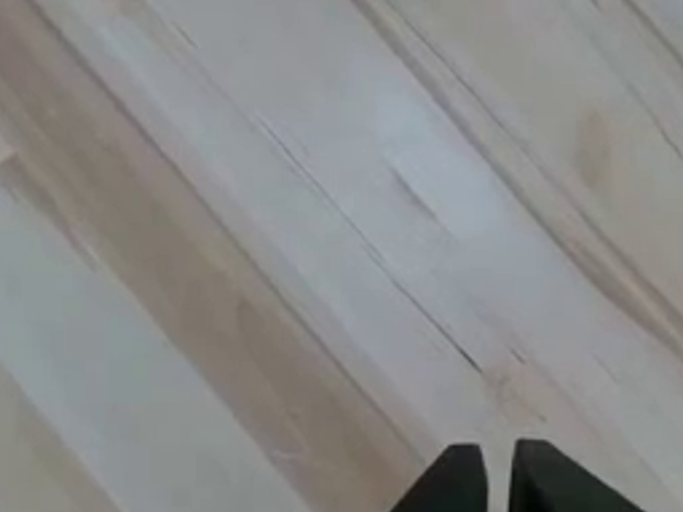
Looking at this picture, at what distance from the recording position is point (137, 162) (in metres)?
0.283

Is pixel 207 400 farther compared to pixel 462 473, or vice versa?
pixel 207 400

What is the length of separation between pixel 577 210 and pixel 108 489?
0.553ft

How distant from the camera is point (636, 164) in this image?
0.276 meters

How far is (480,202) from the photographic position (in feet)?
0.905

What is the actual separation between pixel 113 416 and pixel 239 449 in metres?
0.040

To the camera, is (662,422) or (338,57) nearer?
(662,422)

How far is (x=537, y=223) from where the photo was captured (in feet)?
0.898

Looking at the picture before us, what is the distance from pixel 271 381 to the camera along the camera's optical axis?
10.54 inches

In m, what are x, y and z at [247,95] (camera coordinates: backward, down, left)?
(-0.286, -0.050, 0.029)

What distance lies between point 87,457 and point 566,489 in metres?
0.211

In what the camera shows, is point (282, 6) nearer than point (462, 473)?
No

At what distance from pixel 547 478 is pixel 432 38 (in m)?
0.218

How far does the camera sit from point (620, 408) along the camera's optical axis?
0.261 metres

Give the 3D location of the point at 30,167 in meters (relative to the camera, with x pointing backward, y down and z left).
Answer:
(-0.285, -0.027, 0.097)

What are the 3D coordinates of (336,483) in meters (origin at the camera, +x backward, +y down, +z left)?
(-0.261, 0.069, 0.001)

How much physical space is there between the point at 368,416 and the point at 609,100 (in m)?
0.128

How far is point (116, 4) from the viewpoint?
0.294 meters

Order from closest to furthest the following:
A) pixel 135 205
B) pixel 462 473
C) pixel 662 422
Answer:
pixel 462 473 → pixel 662 422 → pixel 135 205

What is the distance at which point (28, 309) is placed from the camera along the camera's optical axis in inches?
10.85

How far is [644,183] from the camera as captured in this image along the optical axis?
0.275 metres

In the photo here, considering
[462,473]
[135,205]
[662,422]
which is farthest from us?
[135,205]

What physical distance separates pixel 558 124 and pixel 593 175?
0.065ft
